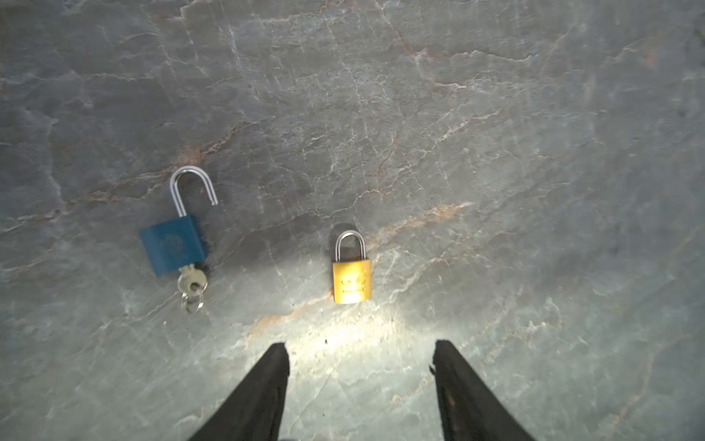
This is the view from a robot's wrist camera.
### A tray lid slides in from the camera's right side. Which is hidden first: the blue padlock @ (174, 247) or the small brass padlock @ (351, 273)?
The small brass padlock.

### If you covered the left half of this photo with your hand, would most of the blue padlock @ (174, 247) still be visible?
No.

